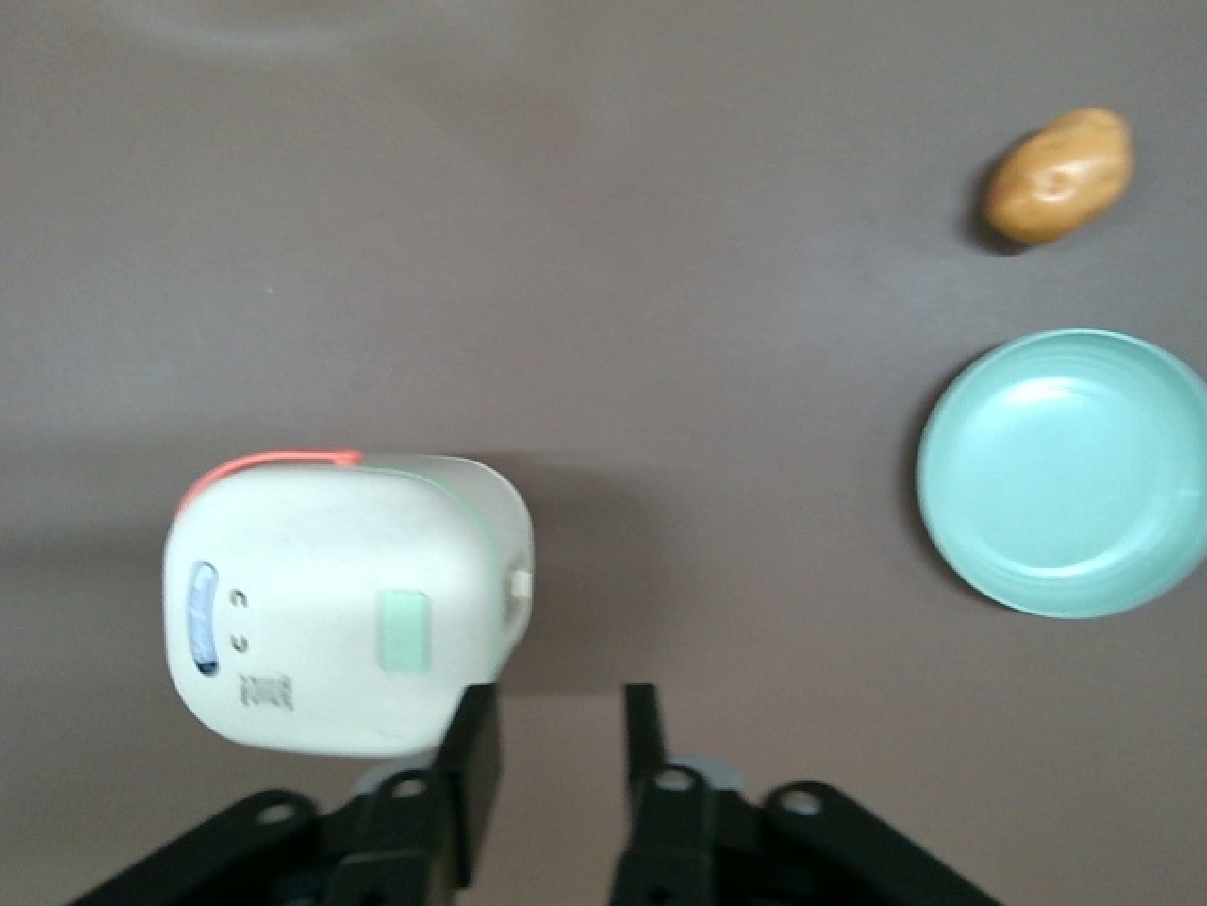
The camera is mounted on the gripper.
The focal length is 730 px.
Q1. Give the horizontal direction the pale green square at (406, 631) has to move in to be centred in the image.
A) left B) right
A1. B)

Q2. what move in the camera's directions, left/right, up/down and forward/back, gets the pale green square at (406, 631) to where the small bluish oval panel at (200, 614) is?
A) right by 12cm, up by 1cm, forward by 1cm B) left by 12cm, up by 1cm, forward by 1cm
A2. B)

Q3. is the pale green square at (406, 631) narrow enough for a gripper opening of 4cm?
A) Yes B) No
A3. A)

